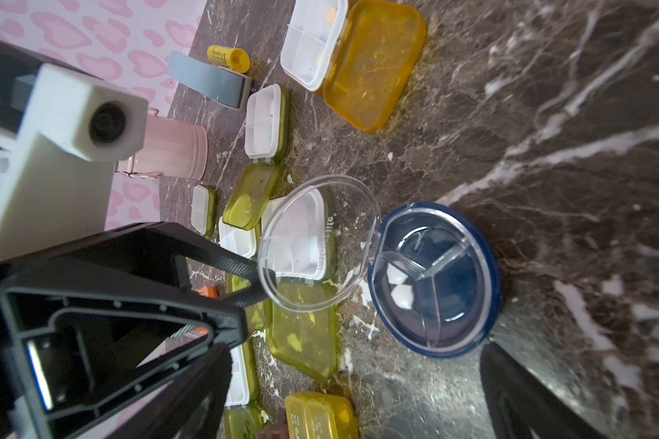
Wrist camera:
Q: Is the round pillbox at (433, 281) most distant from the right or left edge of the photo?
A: left
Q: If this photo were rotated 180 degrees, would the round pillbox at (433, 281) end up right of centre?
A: no
